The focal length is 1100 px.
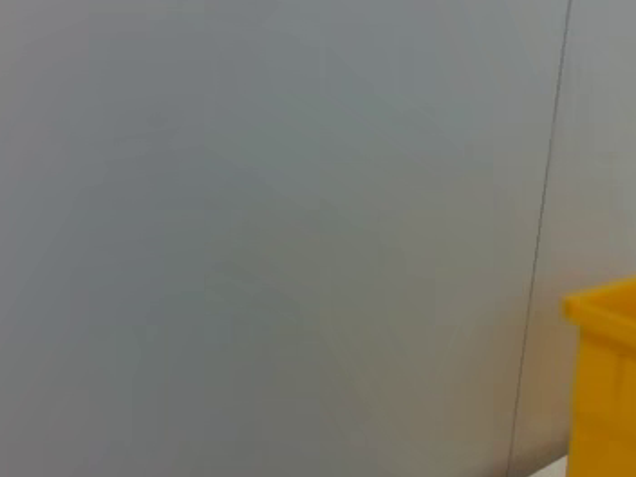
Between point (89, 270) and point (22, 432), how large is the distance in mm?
59

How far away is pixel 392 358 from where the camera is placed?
19.56 inches

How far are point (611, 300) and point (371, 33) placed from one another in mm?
191

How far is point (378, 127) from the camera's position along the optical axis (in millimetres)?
448

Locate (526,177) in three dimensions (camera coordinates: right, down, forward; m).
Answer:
(0.100, -0.029, 0.532)

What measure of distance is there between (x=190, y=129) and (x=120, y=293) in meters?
0.06

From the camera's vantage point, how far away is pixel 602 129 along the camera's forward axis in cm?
56.7

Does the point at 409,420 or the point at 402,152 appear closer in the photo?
the point at 402,152

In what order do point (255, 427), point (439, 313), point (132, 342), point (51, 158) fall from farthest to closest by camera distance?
point (439, 313), point (255, 427), point (132, 342), point (51, 158)

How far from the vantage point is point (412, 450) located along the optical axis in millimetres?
529

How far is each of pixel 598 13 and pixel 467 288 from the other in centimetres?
14.5

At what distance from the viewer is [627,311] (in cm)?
54.2

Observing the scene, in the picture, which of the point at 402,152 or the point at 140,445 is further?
the point at 402,152

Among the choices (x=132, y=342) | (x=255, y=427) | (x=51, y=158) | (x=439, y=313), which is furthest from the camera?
(x=439, y=313)

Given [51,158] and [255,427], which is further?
[255,427]

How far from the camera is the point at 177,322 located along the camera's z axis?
1.312 ft

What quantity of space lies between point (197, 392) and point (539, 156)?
216 millimetres

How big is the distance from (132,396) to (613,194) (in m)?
0.31

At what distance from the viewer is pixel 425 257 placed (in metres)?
0.49

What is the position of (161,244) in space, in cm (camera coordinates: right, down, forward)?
(-5.5, 0.2, 38.5)

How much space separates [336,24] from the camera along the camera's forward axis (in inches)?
16.40

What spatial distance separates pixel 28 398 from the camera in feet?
1.19

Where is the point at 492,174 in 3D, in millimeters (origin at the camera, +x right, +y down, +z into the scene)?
(81, -30, 513)
